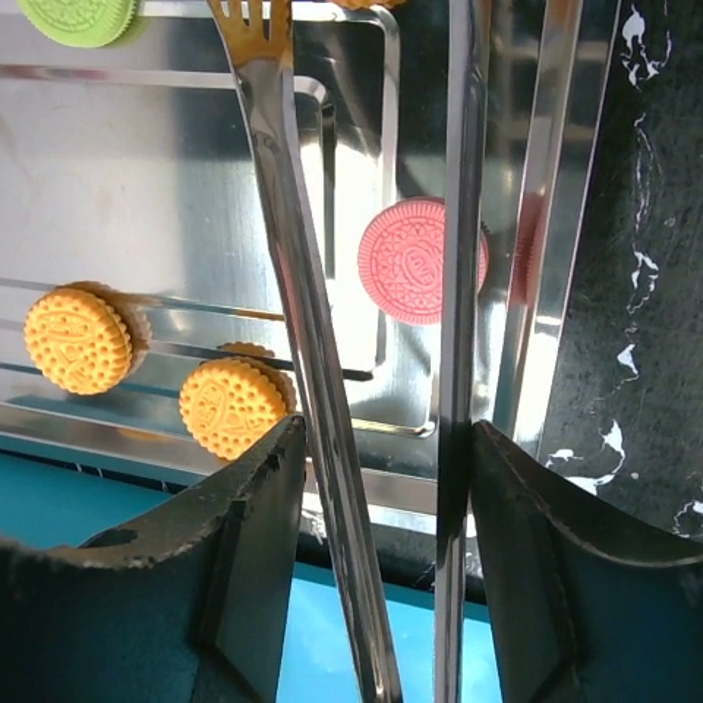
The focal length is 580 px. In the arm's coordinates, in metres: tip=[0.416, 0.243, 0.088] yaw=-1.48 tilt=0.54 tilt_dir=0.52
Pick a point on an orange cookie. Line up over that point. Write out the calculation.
Orange cookie: pixel (76, 340)
Going straight down, the gripper lands at: (387, 432)
Error right in the image: about -0.152 m
Error up in the image: about -0.009 m, after correcting for the viewing angle (in raw pixels, the point is above the landing spot)
Image right, in the arm's axes = (cos(yaw), sin(yaw)) = (cos(-1.48), sin(-1.48)) = (0.091, -0.996)
Image up, in the arm's axes = (-sin(yaw), cos(yaw)) = (0.996, 0.091)
Move = error right * image right + error up * image up = -0.152 * (0.091, -0.996) + (-0.009) * (0.996, 0.091) = (-0.023, 0.151) m
New position = tip + move = (0.416, 0.243) + (-0.023, 0.151) = (0.393, 0.394) m
Length of the move = sqrt((-0.023)^2 + 0.151^2) = 0.153 m
Lined up before the move (within 0.02 m)? 0.153 >= 0.02, so no
